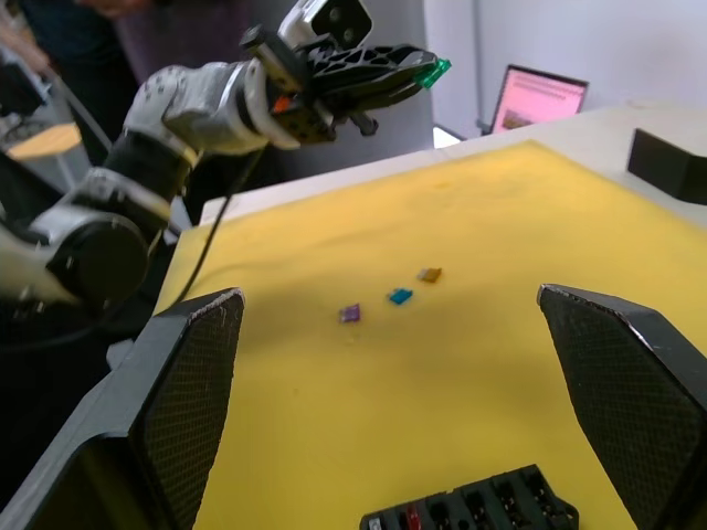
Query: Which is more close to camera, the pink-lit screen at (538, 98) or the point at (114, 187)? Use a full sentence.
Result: Between the pink-lit screen at (538, 98) and the point at (114, 187), the one more in the foreground is the point at (114, 187).
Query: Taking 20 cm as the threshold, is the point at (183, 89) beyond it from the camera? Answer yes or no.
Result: yes
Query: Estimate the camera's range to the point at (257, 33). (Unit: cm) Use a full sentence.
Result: The z-distance from the camera to the point at (257, 33) is 26.2 cm.
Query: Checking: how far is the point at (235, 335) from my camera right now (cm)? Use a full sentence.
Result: The point at (235, 335) lies at roughly 9.8 cm from the camera.
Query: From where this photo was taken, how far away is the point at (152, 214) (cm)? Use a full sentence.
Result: The estimated depth of the point at (152, 214) from the camera is 34.8 cm.
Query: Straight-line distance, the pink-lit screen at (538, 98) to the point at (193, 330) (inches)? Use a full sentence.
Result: The point at (193, 330) lies at a distance from the pink-lit screen at (538, 98) of about 50.6 in.
